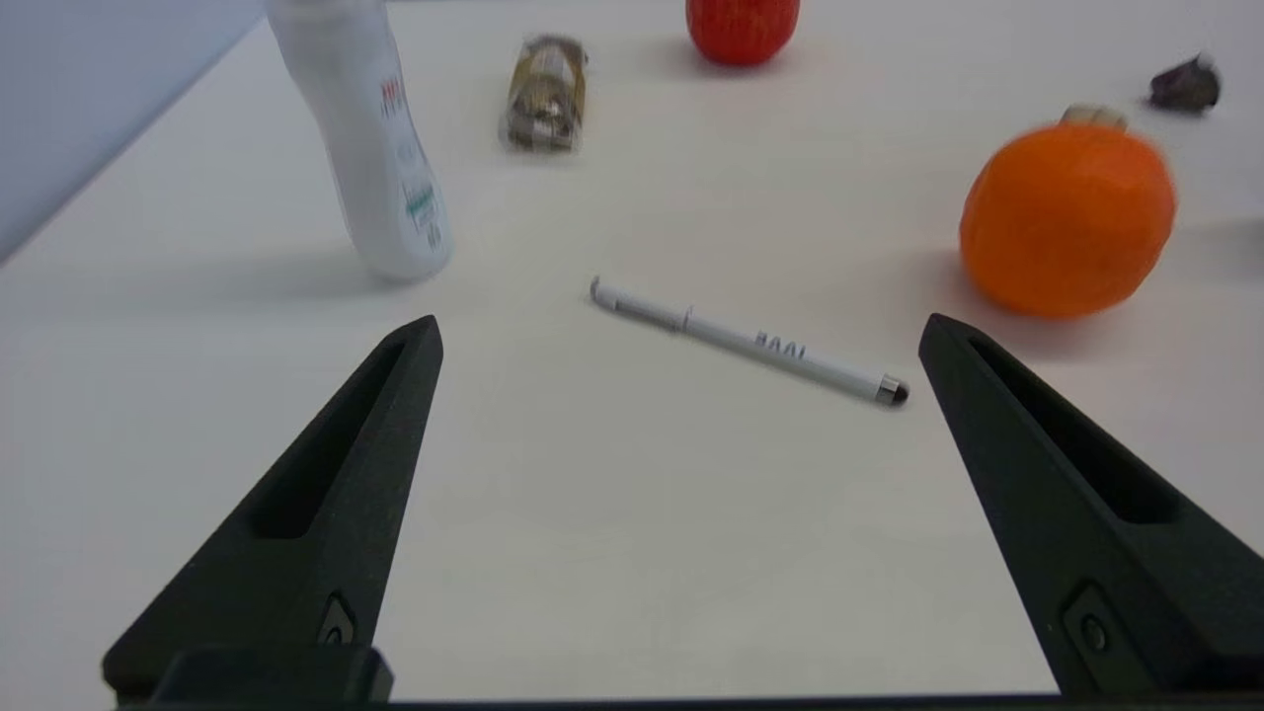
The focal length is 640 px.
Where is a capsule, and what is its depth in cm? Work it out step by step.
Location: (1184, 85)
Endpoints: (1173, 67), (1197, 116)
Size in pixels = √((1197 - 1173)² + (116 - 67)²) = 55 px
Physical size ≈ 3.4 cm
Depth = focal length × physical size / size in pixels = 640 × 3.4 / 55 = 39.6 cm
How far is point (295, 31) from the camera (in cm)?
21.2
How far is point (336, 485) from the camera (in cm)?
7.9
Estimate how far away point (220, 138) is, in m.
0.394
